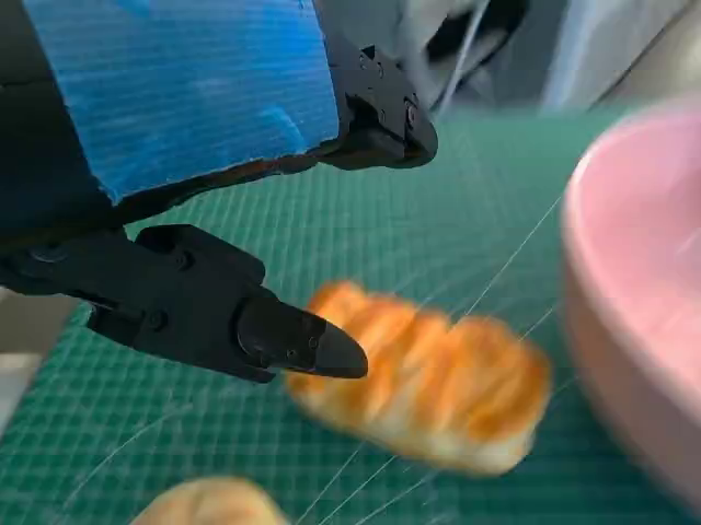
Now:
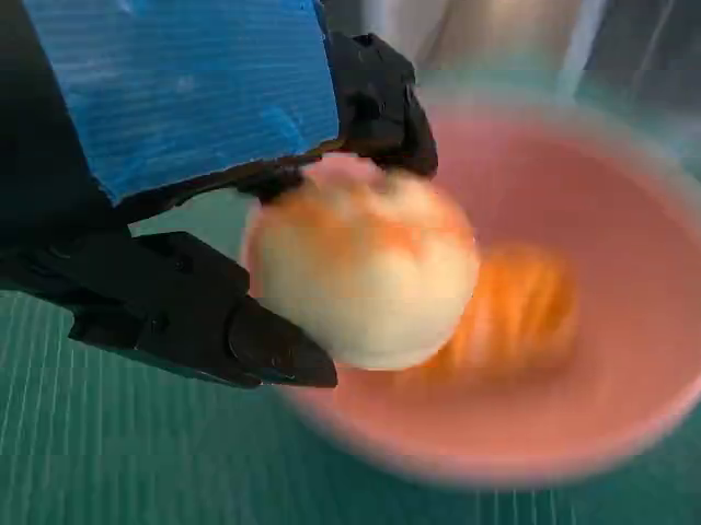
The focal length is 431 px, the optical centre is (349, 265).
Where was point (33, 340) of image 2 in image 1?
[223, 228]
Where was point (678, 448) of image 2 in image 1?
out of view
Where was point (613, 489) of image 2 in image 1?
out of view
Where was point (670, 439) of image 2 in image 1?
out of view
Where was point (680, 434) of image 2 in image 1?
out of view
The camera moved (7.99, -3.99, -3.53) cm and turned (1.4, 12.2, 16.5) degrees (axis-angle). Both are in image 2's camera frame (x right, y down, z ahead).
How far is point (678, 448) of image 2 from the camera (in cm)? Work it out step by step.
In image 1: out of view, so can't triangulate
Estimated depth ~ 21.7 cm
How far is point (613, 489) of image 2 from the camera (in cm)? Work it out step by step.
In image 1: out of view, so can't triangulate
Estimated depth ~ 20.7 cm
